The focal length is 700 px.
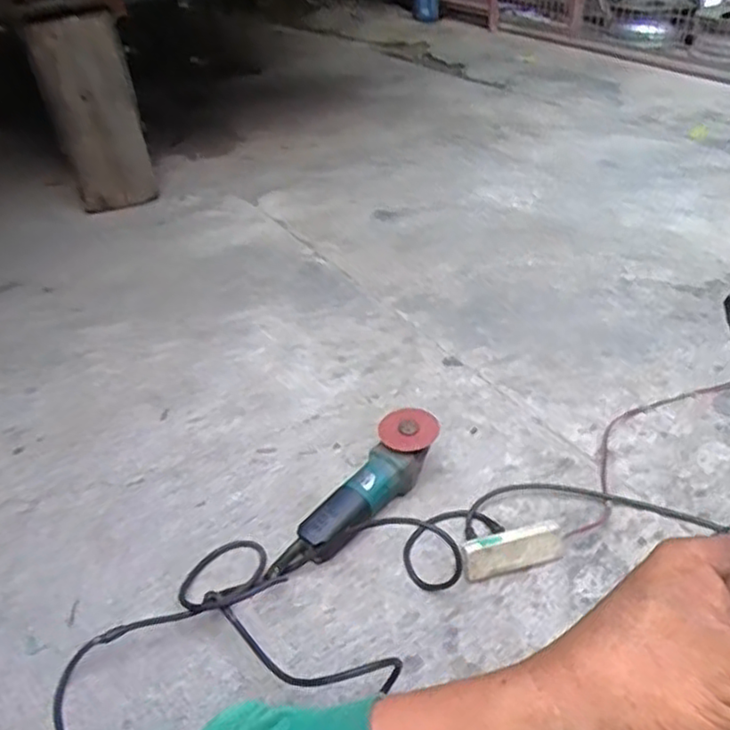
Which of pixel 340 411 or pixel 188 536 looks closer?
pixel 188 536

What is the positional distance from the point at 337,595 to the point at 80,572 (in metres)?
0.369

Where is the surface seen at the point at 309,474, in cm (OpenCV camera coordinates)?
(-8.9, 17.4, 111.9)

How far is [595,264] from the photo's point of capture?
1.627 m

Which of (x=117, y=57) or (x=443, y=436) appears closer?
(x=443, y=436)

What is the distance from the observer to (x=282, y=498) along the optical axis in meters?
1.071

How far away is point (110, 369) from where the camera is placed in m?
1.388

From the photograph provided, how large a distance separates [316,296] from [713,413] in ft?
2.724

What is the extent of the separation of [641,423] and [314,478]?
21.59 inches

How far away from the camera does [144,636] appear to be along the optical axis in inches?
34.04

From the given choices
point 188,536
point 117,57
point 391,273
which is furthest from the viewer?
point 117,57

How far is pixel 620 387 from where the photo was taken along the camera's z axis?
123.6 centimetres

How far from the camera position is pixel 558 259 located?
66.11 inches

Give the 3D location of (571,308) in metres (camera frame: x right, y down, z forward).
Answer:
(0.422, -0.116, 1.439)

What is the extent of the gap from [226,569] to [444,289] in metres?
0.874

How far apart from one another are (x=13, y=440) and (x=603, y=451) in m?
0.989

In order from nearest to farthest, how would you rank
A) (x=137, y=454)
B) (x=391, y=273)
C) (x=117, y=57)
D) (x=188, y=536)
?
(x=188, y=536), (x=137, y=454), (x=391, y=273), (x=117, y=57)

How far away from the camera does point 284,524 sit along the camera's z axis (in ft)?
3.382

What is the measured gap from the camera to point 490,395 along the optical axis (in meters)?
1.256

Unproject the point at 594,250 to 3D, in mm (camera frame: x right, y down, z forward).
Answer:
(550, -275, 1687)

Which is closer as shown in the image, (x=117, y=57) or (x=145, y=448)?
(x=145, y=448)

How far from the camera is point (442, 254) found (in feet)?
5.737

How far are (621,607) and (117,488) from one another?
97.6 cm
